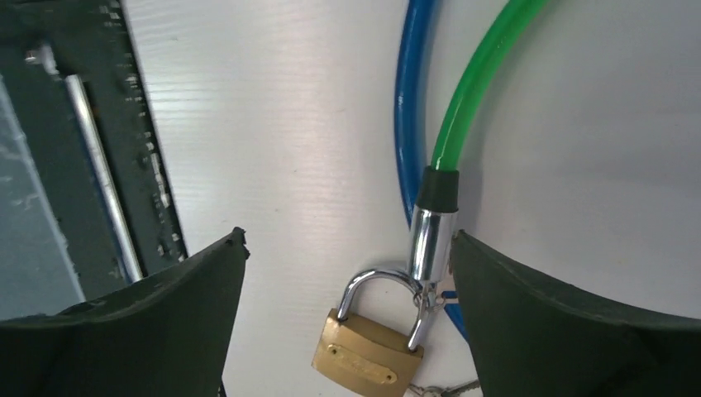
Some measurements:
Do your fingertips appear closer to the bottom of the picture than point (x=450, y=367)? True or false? False
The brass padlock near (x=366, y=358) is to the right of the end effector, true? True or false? True
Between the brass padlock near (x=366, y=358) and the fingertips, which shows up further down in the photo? The brass padlock near (x=366, y=358)
